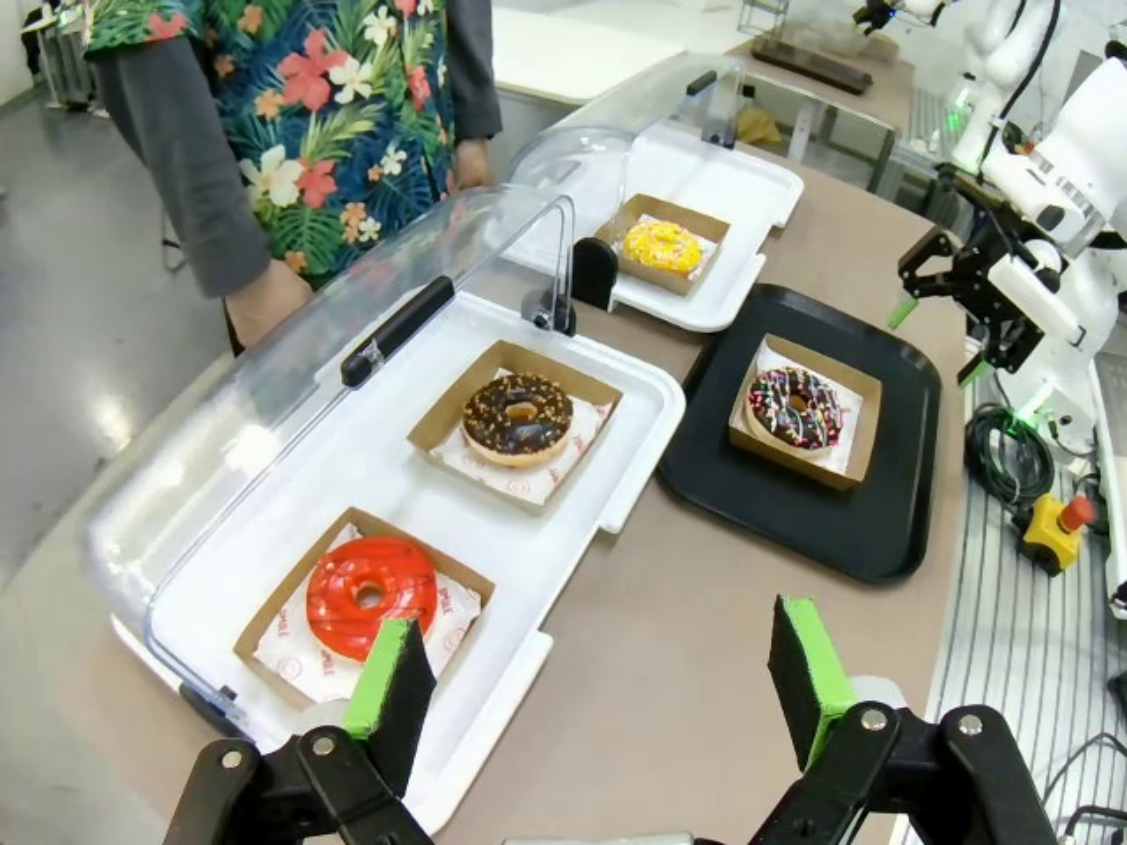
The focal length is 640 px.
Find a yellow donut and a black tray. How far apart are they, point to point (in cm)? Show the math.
Yellow donut: pixel (655, 245), depth ≈ 71.7 cm
Black tray: pixel (867, 532), depth ≈ 52.3 cm
Difference across the image ≈ 34.8 cm
Depth difference = 71.7 − 52.3 = 19.4 cm
Distance = √(difference across the image² + depth difference²) = √(34.8² + 19.4²) = 39.8 cm
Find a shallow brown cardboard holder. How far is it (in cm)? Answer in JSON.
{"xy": [749, 439], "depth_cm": 54.8}
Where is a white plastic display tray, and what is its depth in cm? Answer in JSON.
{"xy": [358, 462], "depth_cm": 52.0}
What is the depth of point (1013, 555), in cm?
68.9
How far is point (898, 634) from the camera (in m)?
0.458
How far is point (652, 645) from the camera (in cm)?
44.6
